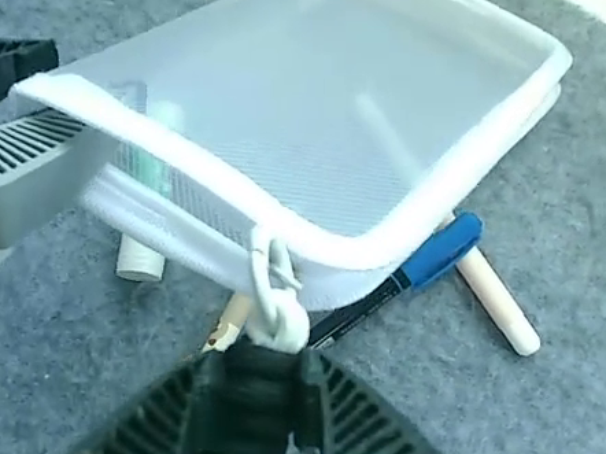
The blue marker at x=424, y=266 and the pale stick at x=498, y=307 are 4 cm apart.
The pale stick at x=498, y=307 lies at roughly 27 cm from the camera.
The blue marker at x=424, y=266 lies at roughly 26 cm from the camera.
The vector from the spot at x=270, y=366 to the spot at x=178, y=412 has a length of 2 cm.
